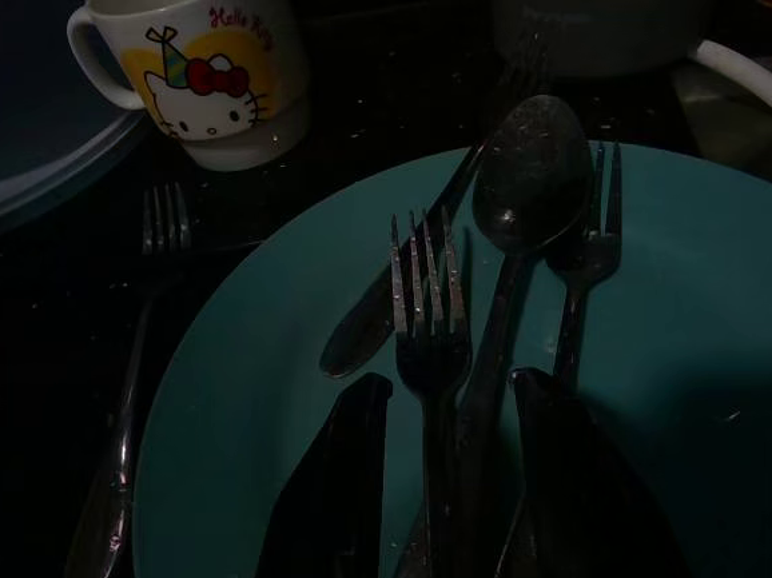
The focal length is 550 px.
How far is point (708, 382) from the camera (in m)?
0.152
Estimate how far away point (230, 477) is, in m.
0.153
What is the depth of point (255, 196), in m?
0.258
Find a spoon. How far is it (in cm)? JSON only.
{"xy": [529, 175], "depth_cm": 19.1}
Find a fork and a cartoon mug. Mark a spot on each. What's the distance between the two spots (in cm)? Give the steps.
Fork: at (433, 361), depth ≈ 16.7 cm
Cartoon mug: at (223, 74), depth ≈ 23.4 cm
Difference in the image plane ≈ 14.6 cm
Depth difference = 23.4 - 16.7 = 6.7 cm
Total distance = √(difference in the image plane² + depth difference²) = √(14.6² + 6.7²) = 16.1 cm
